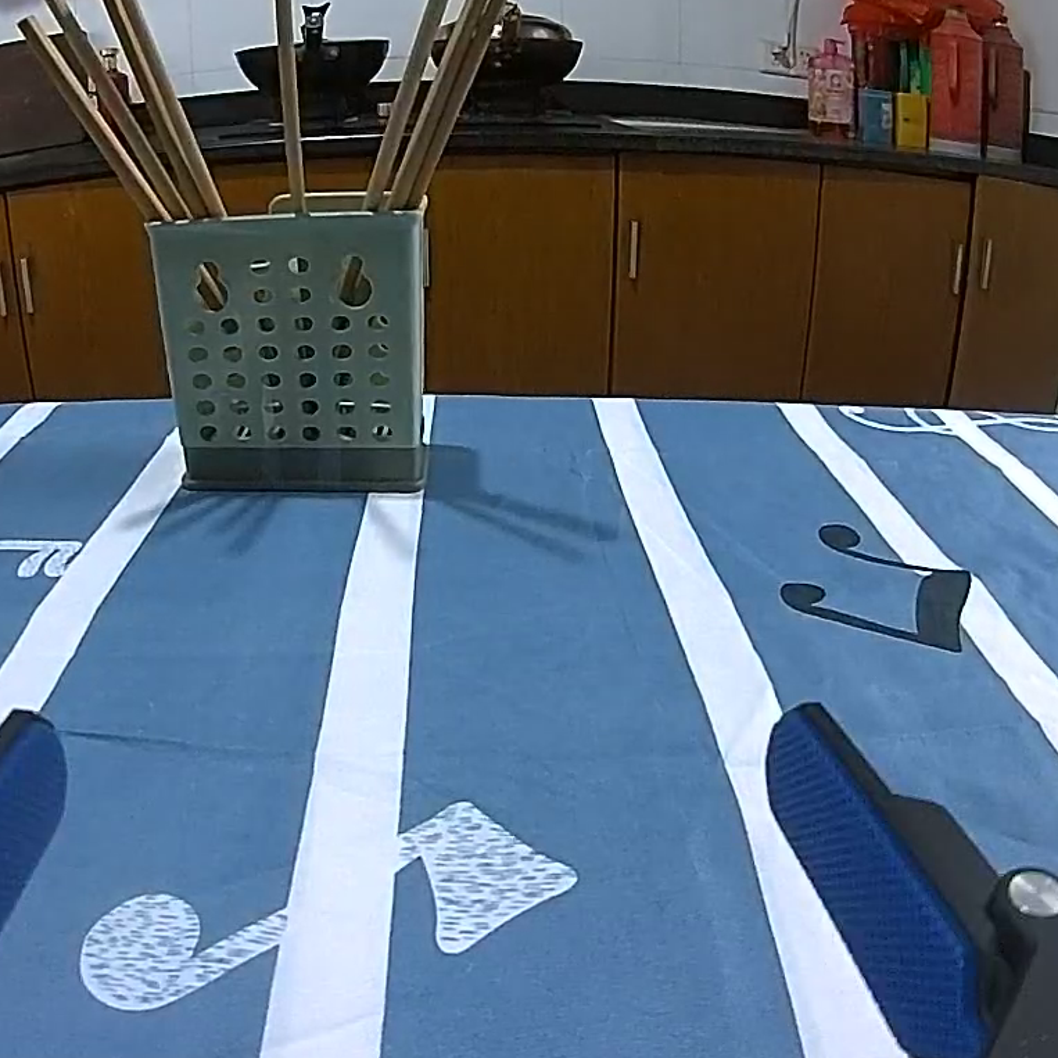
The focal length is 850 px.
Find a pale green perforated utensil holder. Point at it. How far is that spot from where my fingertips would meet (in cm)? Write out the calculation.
Where the fingertips would meet: at (425, 717), depth ≈ 12.9 cm
Pale green perforated utensil holder: at (294, 383), depth ≈ 41.6 cm
Ahead = object depth - fingertip depth = 41.6 - 12.9 = 28.7 cm
Right of the fingertips ≈ -6.2 cm
Down from the fingertips ≈ -8.5 cm
Total distance = sqrt(ahead^2 + right^2 + down^2) = sqrt(28.7^2 + (-6.2)^2 + (-8.5)^2) = 30.6 cm
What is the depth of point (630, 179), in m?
1.446
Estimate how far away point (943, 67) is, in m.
1.511
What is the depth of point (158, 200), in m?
0.379
